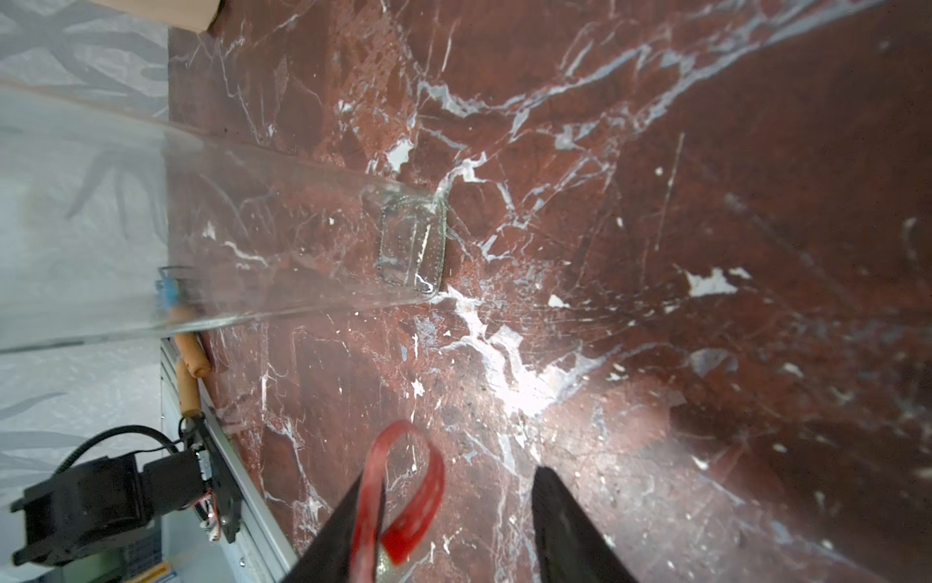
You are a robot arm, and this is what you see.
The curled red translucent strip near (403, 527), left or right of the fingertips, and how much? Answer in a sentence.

The horizontal offset in the image from the tool tip to the curled red translucent strip near (403, 527) is 1.1 cm left.

